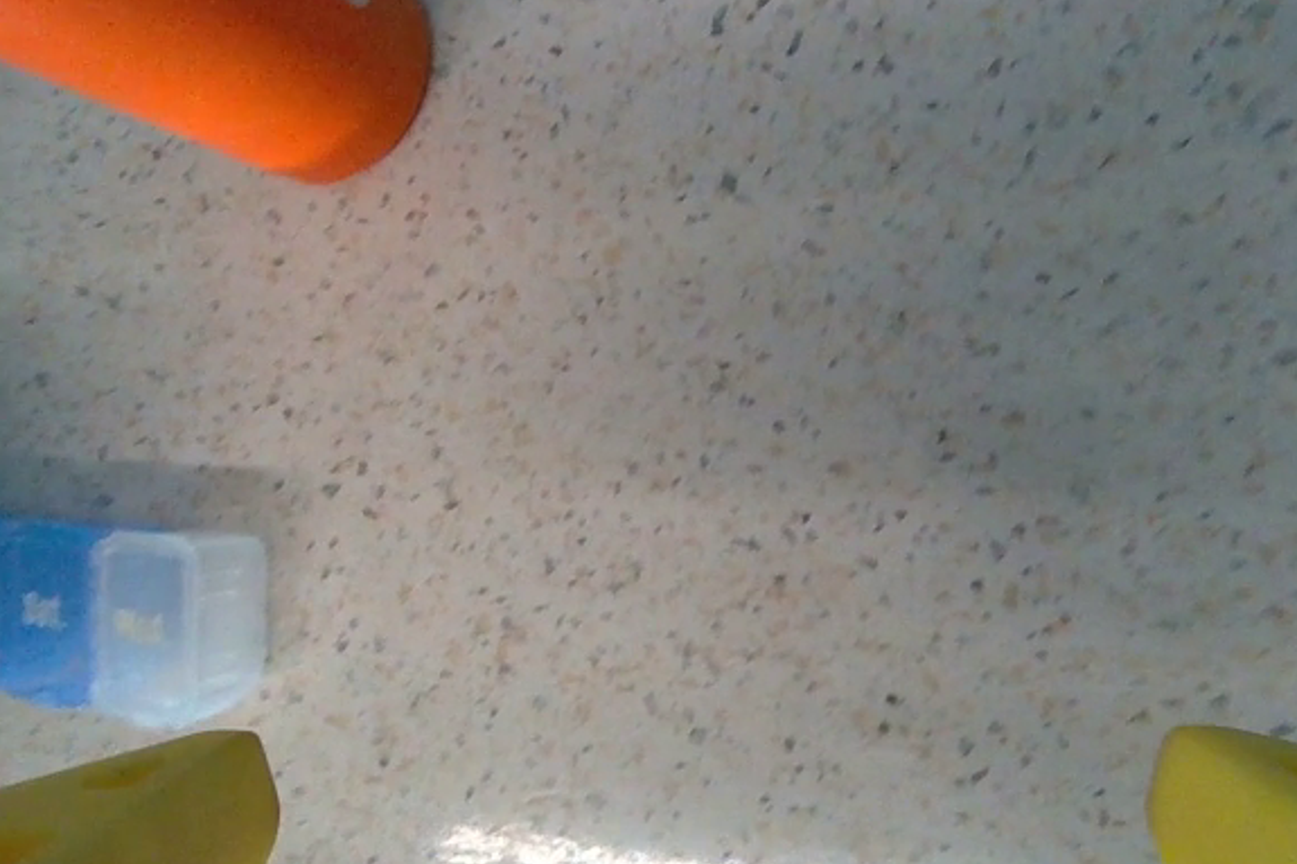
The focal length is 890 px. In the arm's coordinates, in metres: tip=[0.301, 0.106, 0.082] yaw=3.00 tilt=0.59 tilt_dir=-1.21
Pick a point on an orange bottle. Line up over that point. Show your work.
Orange bottle: at (228, 19)
Going straight down, the gripper lands at: (829, 656)
Error right in the image ≈ -0.088 m
Error up in the image ≈ 0.109 m
Image right, in the arm's axes = (cos(yaw), sin(yaw)) = (cos(3.00), sin(3.00)) = (-0.990, 0.141)
Image up, in the arm's axes = (-sin(yaw), cos(yaw)) = (-0.141, -0.990)
Move = error right × image right + error up × image up = -0.088 × (-0.990, 0.141) + 0.109 × (-0.141, -0.990) = (0.072, -0.120) m
Target = tip + move = (0.301, 0.106) + (0.072, -0.120) = (0.373, -0.014) m
Distance to move = √(0.072² + (-0.120)²) = 0.140 m
Lined up before moving (within 0.02 m)? 0.140 ≥ 0.02, so no
